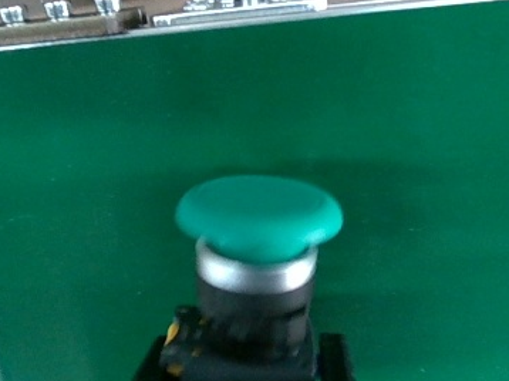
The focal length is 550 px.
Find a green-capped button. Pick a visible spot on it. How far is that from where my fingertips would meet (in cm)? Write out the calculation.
Where the fingertips would meet: pixel (251, 366), depth ≈ 16.4 cm
Green-capped button: pixel (258, 219), depth ≈ 11.9 cm
Forward = object depth - fingertip depth = 11.9 - 16.4 = -4.5 cm
Right of the fingertips ≈ 0.4 cm
Down from the fingertips ≈ -4.9 cm
Total distance = sqrt(forward^2 + right^2 + down^2) = sqrt((-4.5)^2 + 0.4^2 + (-4.9)^2) = 6.7 cm
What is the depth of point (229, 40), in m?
0.146
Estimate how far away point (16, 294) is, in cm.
18.3
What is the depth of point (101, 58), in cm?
15.1
